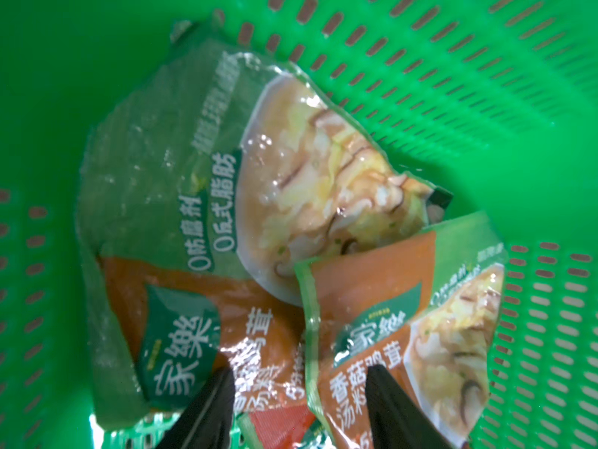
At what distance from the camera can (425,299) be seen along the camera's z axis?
0.11 meters

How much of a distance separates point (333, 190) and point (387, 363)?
7.3cm

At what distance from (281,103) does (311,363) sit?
0.264 feet

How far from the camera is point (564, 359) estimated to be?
0.407 feet

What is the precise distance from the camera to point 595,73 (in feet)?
0.25

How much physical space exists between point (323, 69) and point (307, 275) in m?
0.06

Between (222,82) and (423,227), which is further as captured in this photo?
(423,227)

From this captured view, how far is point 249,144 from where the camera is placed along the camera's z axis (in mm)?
75

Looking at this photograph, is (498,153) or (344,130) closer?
(344,130)

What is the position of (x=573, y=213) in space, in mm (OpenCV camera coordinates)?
(130, -5, 116)

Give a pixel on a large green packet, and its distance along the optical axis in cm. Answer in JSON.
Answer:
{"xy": [221, 194], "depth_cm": 7.5}

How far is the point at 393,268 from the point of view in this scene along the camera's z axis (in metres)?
0.10

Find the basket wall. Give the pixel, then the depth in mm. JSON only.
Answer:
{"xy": [493, 96], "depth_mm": 89}

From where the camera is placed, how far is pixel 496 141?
11.6cm

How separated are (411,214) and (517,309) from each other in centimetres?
9.0

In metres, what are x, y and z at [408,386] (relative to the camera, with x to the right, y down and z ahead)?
(0.050, 0.069, 0.113)

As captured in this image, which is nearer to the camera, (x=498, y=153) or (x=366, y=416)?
(x=366, y=416)

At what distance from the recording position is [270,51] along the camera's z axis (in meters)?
0.07

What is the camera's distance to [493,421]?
15.0 centimetres
